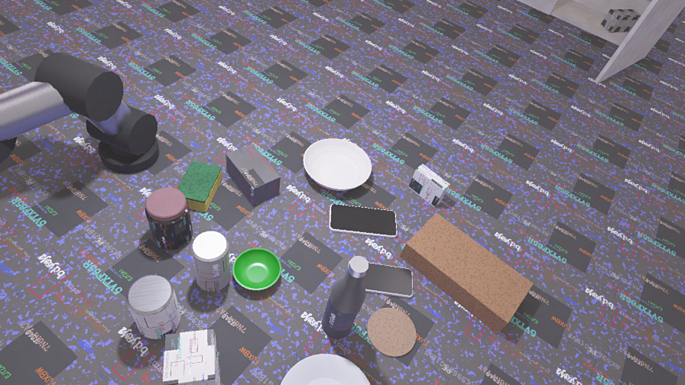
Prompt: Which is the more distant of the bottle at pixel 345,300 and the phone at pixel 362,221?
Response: phone

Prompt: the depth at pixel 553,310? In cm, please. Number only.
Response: 97.6

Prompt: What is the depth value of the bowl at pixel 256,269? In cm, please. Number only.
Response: 91.6

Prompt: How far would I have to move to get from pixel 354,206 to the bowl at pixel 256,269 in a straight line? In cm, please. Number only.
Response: 28.0

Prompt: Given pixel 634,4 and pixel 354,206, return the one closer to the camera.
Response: pixel 354,206

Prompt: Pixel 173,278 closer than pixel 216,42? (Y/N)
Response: Y.

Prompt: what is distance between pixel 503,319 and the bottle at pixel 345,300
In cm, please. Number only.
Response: 34.8

